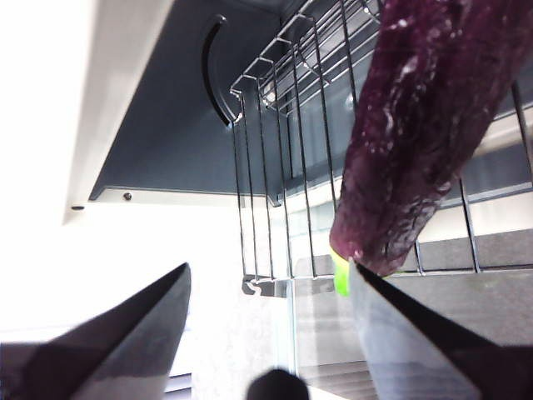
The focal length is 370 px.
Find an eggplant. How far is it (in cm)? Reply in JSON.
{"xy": [425, 124], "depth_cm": 11.2}
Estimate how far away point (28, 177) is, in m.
0.17
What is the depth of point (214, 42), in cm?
32.7
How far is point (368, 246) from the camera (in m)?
0.14
